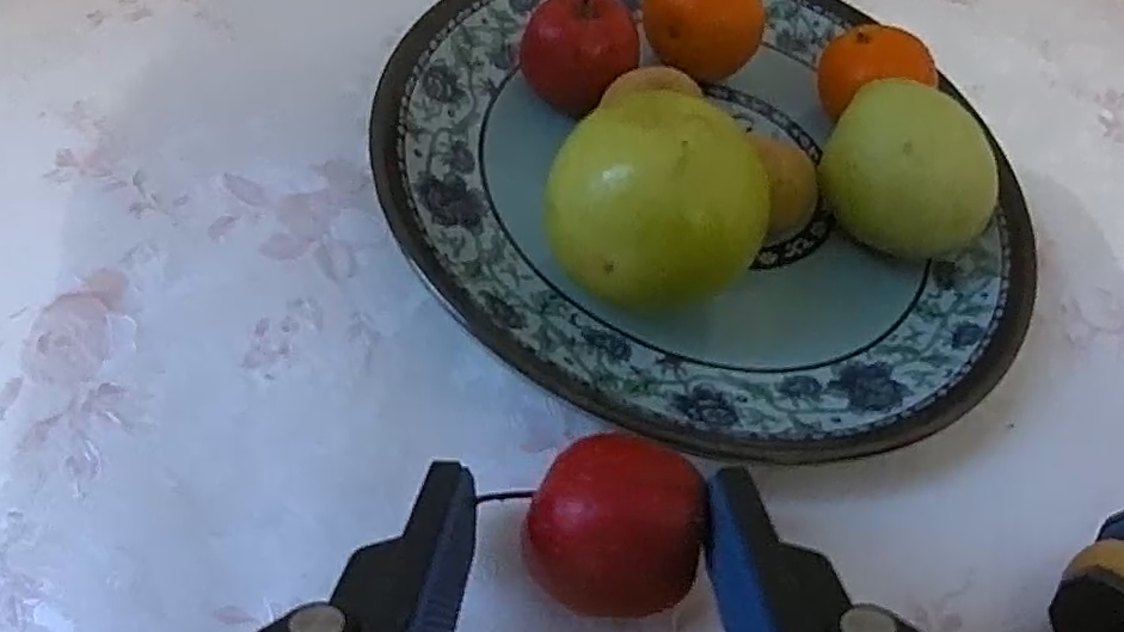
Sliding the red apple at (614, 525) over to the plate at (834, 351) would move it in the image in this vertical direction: up.
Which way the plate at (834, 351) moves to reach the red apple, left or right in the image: left.
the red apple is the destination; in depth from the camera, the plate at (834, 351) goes closer
